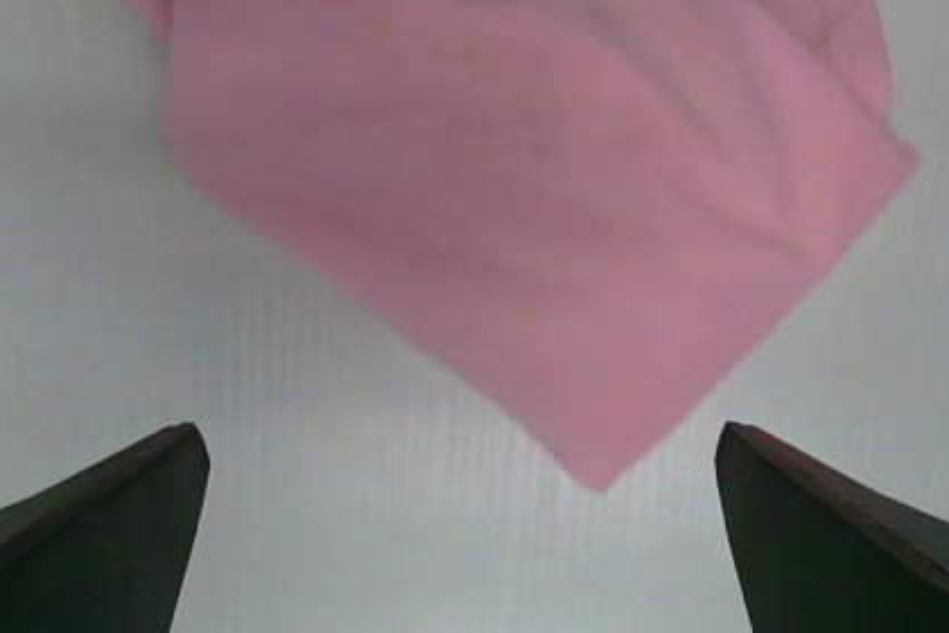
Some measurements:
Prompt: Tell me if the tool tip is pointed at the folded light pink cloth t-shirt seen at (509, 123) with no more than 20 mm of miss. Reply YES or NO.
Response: NO

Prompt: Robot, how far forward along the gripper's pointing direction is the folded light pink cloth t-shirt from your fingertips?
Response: Approximately 137 mm.

